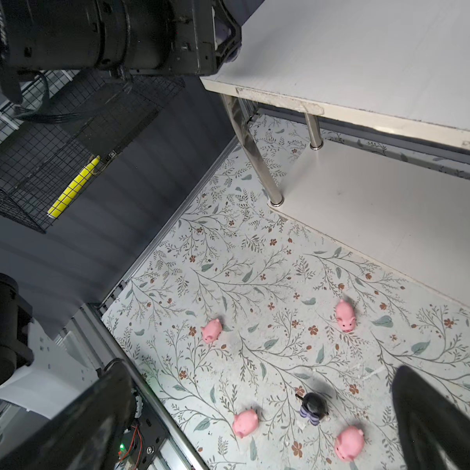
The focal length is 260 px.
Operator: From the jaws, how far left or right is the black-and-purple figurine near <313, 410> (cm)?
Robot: Right by 7.9 centimeters
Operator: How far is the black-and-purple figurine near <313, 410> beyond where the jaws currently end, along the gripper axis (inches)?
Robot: 6.8 inches
